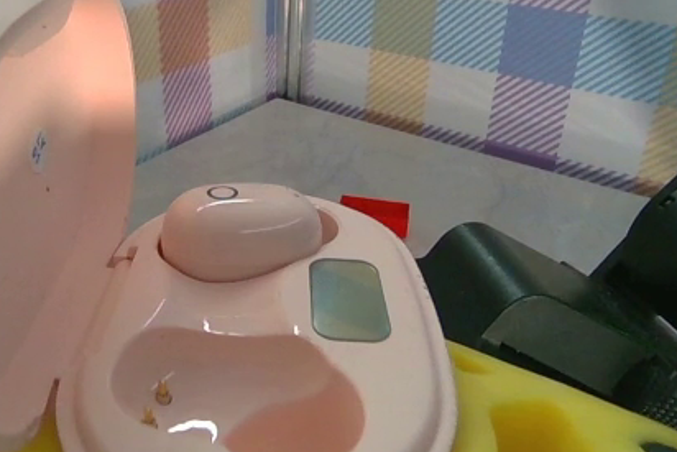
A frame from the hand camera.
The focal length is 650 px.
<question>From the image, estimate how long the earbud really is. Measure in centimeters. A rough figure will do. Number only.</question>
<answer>2</answer>
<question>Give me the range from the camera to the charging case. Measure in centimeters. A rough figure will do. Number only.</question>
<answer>6</answer>
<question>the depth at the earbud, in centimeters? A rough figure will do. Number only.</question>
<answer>8</answer>
